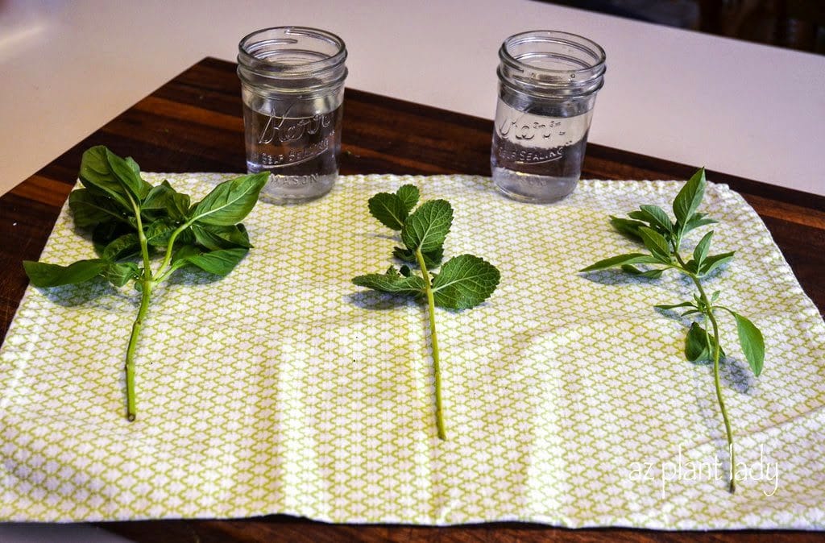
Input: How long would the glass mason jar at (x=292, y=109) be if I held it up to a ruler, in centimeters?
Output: 11.7 centimeters
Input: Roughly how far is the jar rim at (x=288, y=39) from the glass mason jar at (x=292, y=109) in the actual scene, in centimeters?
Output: 6.6 centimeters
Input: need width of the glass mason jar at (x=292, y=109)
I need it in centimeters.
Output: 6.5 centimeters
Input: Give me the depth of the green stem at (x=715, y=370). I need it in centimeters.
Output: 74.5 centimeters
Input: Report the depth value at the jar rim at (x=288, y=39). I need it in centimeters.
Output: 90.6 centimeters
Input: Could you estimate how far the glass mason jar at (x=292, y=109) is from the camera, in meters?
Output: 0.868 meters
